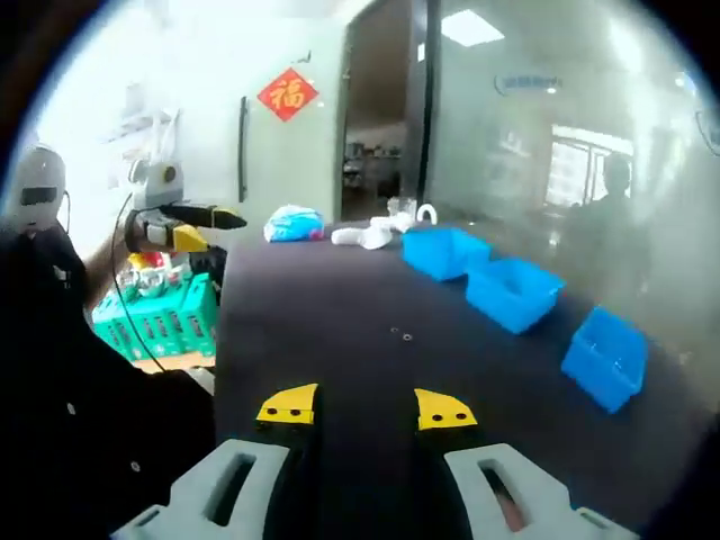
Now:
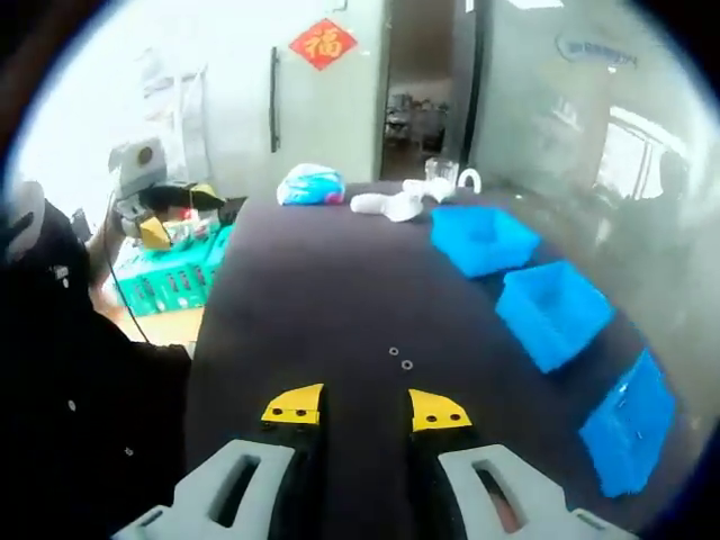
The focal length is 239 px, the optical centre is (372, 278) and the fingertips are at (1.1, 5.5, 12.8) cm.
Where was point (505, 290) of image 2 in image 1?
[471, 279]
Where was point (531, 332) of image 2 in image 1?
[498, 303]
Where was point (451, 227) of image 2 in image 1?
[419, 245]
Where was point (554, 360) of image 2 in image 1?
[522, 320]
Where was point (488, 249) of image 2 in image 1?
[452, 258]
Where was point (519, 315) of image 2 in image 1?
[485, 294]
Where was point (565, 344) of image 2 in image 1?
[528, 304]
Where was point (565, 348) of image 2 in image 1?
[529, 306]
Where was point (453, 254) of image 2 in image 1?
[424, 265]
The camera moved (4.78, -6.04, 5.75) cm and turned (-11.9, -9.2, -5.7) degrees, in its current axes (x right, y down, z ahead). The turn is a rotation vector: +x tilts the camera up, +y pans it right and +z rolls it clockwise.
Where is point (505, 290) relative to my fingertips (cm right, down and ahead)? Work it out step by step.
Same point in image 1: (471, 279)
Lens distortion: noticeable, but triangulation still works here
Corrected for the turn = (471, 279) rotated by (11.9, 9.2, 5.7) degrees = (524, 240)
Parallax in y = 240 − 290 = -50 px
Pixels from centre = 240 − 278 = -38 px
Depth = (focal length × move down − pixels from centre × move ahead) ÷ parallax = (239 × (-6.04) − (-38) × 5.75) ÷ (-50) = (-1443.56 − (-218.5)) ÷ (-50) = -1225.06 ÷ (-50) = 24.5 cm
Right of the camera ≈ 15.3 cm
Down from the camera ≈ 1.4 cm
Offset = (right, down, depth) − fingertips = (15.3, 1.4, 24.5) − (1.1, 5.5, 12.8) = (14.2, -4.1, 11.7) cm
Between the fingers? no
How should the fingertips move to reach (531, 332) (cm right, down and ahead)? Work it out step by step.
Same point in image 1: (498, 303)
Lens distortion: too large to triangulate
Depth ≈ 21.1 cm
Right of the camera ≈ 17.1 cm
Down from the camera ≈ 5.8 cm
Offset = (right, down, depth) − fingertips = (17.1, 5.8, 21.1) − (1.1, 5.5, 12.8) = (16.0, 0.3, 8.3) cm
Between the fingers? no
